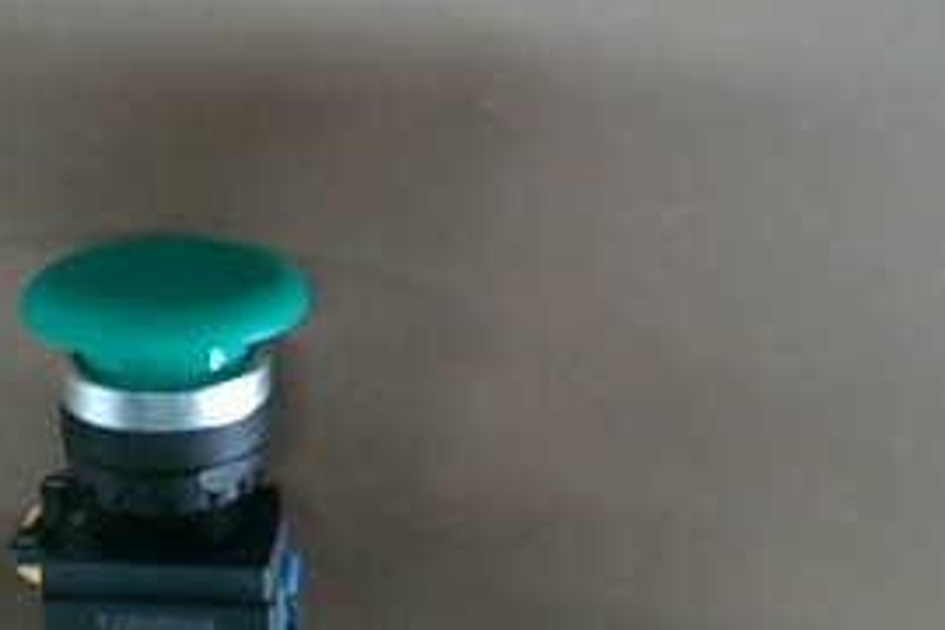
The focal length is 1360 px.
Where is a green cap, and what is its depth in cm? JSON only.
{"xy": [152, 309], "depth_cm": 17.6}
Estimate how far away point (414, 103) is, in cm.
19.7
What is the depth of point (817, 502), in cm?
20.9
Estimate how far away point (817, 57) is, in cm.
19.6
